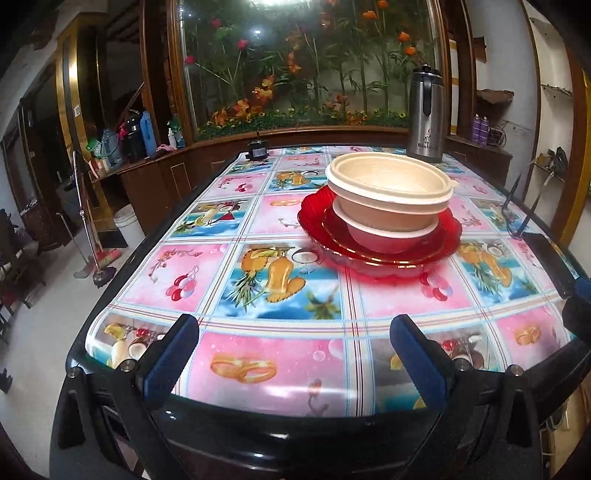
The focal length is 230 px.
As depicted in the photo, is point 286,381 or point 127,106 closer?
point 286,381

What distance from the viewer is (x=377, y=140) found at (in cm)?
128.2

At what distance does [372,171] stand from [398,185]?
4.2 cm

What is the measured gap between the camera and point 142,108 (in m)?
1.23

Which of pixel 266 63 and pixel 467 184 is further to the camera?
pixel 266 63

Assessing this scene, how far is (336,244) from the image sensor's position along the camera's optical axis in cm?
23.9

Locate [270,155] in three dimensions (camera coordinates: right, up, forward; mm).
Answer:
(-81, 310, 705)

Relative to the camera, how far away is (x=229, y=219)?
0.37 m

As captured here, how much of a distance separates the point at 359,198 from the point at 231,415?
0.21 m

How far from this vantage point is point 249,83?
1.15m

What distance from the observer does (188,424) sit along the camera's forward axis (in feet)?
0.39

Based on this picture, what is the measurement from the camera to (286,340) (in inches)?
7.16

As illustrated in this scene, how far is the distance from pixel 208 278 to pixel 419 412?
0.26 metres

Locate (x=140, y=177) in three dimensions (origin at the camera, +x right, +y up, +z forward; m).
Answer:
(-1.118, 0.519, 1.302)

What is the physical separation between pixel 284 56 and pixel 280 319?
1499 mm

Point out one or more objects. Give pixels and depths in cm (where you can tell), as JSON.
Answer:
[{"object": "black phone", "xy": [550, 262]}, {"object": "patterned table", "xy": [259, 229], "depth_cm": 33.9}, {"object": "steel thermos", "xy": [425, 118], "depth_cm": 50.9}, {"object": "cream bowl", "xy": [390, 185]}]

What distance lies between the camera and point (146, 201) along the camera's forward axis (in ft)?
4.68
